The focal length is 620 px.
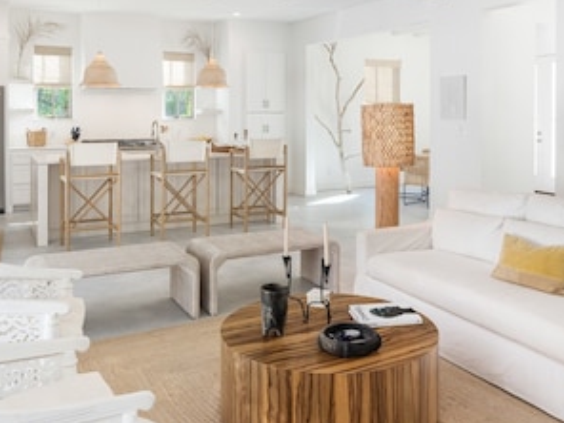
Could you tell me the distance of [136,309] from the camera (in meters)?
4.49

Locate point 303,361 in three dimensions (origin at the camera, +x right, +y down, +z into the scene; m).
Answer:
(0.09, 0.59, 2.47)

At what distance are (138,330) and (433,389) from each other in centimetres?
214

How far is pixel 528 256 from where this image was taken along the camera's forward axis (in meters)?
3.30

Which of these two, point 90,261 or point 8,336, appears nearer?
point 8,336

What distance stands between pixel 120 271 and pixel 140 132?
5859 millimetres

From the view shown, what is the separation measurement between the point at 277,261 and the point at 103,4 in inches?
190

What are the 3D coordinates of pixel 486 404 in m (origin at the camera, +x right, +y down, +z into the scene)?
(0.97, 0.91, 2.93)

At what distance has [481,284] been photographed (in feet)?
10.8

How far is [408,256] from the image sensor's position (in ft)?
13.3

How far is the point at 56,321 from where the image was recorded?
8.22 ft

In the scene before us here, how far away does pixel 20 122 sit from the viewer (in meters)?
9.08

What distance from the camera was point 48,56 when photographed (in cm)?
912

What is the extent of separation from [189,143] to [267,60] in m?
3.53

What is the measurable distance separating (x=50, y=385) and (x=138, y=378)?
3.97 feet

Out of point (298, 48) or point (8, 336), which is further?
point (298, 48)

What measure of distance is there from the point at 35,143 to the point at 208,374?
6.59 metres

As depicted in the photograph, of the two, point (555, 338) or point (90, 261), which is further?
point (90, 261)

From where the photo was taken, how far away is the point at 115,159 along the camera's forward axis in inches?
259

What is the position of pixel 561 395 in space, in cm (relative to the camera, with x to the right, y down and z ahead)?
(124, 82, 273)

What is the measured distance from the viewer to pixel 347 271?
5.25m

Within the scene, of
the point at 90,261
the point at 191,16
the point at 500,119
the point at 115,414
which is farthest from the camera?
the point at 191,16

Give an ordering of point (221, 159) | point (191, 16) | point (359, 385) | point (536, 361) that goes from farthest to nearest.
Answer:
point (191, 16), point (221, 159), point (536, 361), point (359, 385)
